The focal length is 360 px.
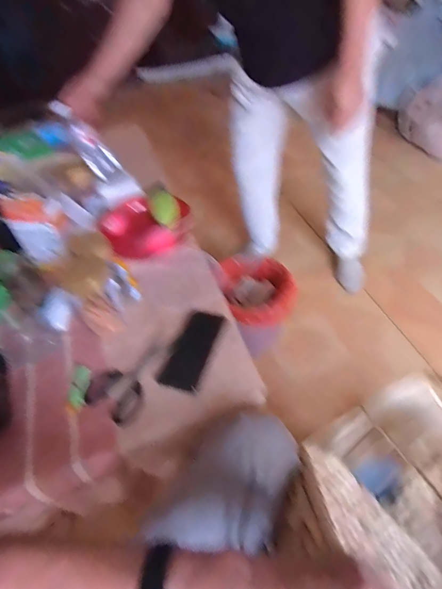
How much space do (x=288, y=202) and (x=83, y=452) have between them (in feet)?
3.784

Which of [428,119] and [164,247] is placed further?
[428,119]

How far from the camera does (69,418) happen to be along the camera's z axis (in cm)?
55.6

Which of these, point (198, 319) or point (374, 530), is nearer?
point (198, 319)

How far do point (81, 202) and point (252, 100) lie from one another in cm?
57.0

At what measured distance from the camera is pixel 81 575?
29.2 cm

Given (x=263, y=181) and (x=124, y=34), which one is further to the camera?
(x=263, y=181)

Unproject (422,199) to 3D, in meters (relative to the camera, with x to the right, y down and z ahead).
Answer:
(0.787, -0.371, 1.388)

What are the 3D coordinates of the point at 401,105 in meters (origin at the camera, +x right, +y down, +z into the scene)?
(0.899, -0.944, 1.772)

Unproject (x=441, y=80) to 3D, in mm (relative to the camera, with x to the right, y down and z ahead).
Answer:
(1007, -975, 1620)

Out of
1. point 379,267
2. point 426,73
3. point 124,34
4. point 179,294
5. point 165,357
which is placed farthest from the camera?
point 426,73

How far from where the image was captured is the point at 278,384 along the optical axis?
141.2cm

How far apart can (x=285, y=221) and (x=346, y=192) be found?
13.24 inches

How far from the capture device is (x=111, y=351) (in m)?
0.652

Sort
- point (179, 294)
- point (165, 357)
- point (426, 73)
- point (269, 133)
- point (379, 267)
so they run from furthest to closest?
point (426, 73) → point (379, 267) → point (269, 133) → point (179, 294) → point (165, 357)

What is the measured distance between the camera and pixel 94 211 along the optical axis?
0.928m

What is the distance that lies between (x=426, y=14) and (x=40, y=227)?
200.0 centimetres

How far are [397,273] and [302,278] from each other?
1.120 feet

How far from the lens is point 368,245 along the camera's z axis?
1.348m

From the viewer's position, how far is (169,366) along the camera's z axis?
607mm

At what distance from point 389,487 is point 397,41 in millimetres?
1998

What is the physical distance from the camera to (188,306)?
0.722m

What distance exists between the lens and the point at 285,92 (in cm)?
88.3
